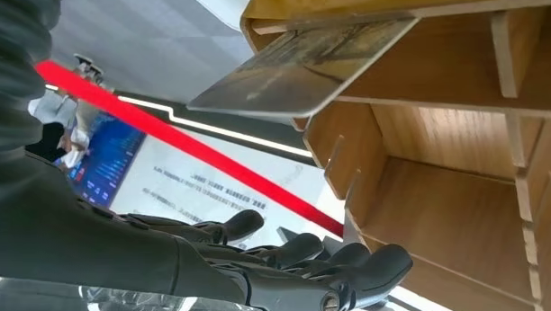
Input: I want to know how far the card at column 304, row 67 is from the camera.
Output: About 10.4 centimetres from the camera.
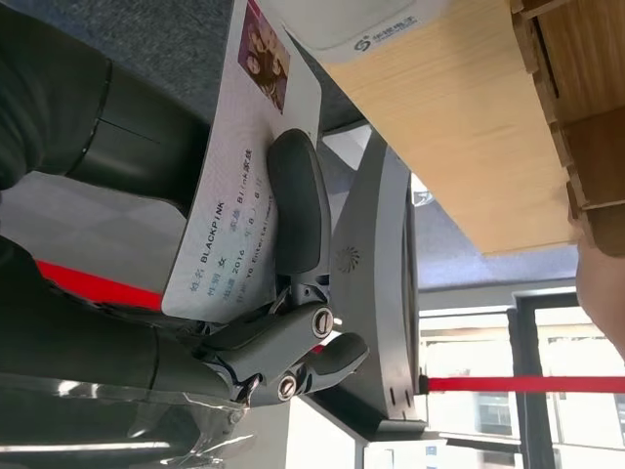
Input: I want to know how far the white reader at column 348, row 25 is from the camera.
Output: About 22.4 centimetres from the camera.
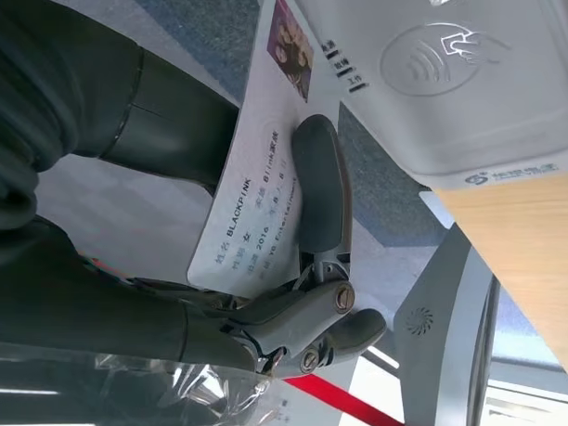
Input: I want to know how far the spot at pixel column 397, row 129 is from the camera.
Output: About 15.4 centimetres from the camera.
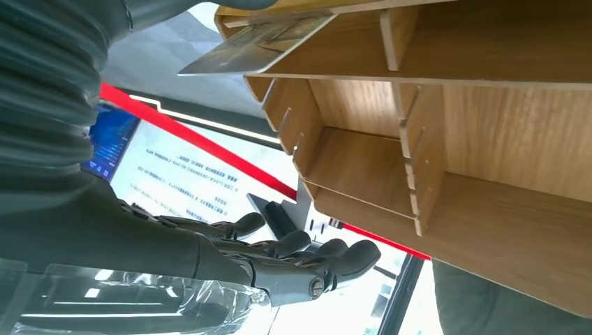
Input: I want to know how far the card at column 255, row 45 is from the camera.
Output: About 12.1 centimetres from the camera.
